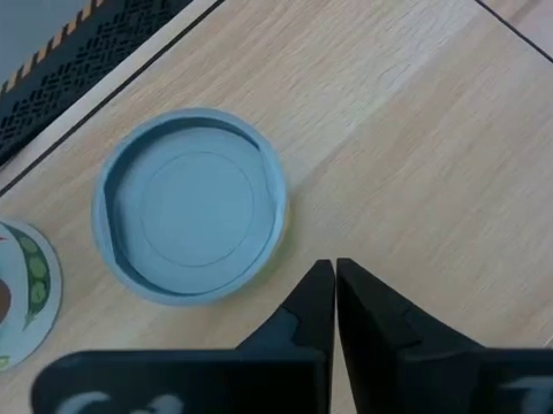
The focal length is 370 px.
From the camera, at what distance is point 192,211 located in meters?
0.123

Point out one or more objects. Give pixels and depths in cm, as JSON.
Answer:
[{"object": "shelf", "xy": [446, 150], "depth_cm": 15.0}]

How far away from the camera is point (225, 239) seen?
0.397ft

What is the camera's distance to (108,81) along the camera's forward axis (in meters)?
0.221

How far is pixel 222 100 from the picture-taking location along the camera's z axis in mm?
164

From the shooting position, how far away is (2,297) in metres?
0.127

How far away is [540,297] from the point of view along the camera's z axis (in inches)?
5.37

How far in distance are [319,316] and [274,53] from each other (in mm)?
131

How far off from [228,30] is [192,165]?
0.263ft

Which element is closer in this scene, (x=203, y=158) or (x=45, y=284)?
(x=203, y=158)

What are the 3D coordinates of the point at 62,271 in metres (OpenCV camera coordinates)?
(-0.087, 0.027, 0.157)

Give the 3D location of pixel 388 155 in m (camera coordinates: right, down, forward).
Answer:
(0.047, -0.021, 0.152)

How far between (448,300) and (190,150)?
11.1 centimetres

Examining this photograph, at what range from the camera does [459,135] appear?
5.92 inches

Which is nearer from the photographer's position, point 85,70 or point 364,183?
point 364,183

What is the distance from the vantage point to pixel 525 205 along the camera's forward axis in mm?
143

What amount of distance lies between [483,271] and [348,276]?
0.082 metres
